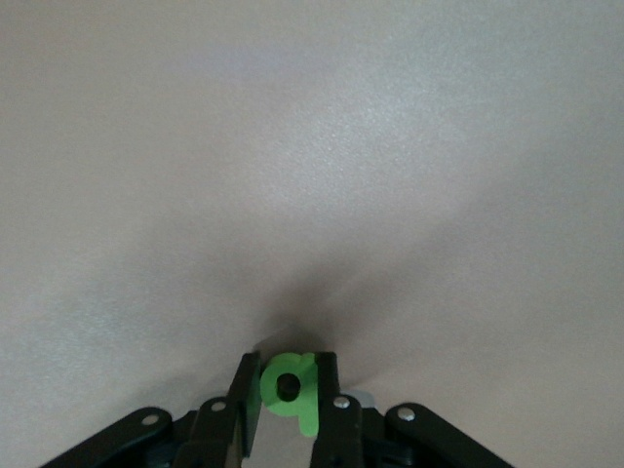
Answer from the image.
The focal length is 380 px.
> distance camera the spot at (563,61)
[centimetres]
15.1 cm
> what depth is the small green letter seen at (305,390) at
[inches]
5.9 in
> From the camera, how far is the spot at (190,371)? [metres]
0.162 m
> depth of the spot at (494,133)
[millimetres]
154 mm
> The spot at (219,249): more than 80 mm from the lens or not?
yes
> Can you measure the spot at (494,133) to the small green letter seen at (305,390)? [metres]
0.129 m
